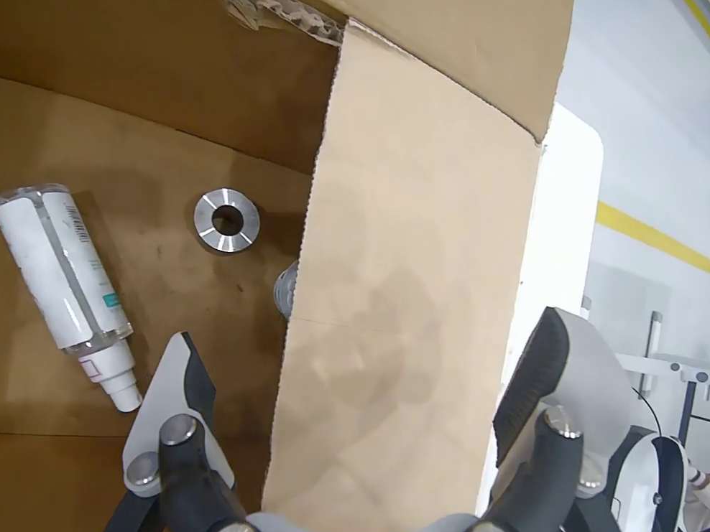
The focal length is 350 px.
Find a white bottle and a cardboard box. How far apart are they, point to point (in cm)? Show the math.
White bottle: pixel (67, 272), depth ≈ 19.7 cm
Cardboard box: pixel (108, 12), depth ≈ 15.3 cm
Offset across the image ≈ 12.9 cm
Depth offset = 19.7 - 15.3 = 4.4 cm
Straight-line distance = sqrt(offset across the image^2 + depth offset^2) = sqrt(12.9^2 + 4.4^2) = 13.6 cm
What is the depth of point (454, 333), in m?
0.175
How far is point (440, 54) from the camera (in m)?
0.161
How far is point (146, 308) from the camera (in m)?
0.247
